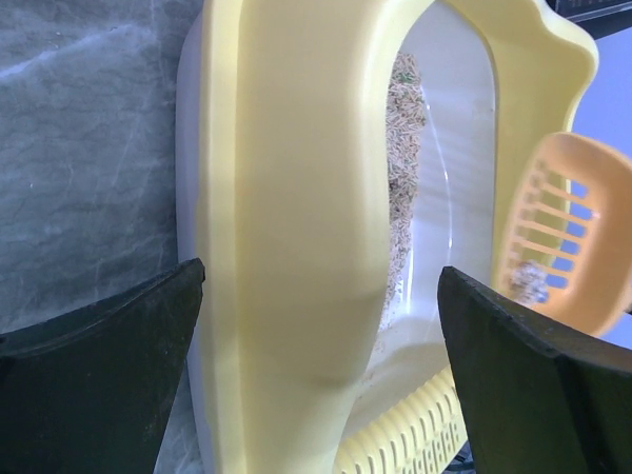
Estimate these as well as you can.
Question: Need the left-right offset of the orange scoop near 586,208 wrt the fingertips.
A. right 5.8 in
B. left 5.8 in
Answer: A

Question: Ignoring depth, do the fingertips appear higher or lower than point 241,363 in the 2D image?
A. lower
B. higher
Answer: B

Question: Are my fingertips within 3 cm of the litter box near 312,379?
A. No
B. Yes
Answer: A

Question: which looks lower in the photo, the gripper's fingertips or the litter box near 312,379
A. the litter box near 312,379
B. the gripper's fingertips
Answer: A

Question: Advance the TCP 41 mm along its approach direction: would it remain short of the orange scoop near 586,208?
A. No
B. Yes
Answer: B

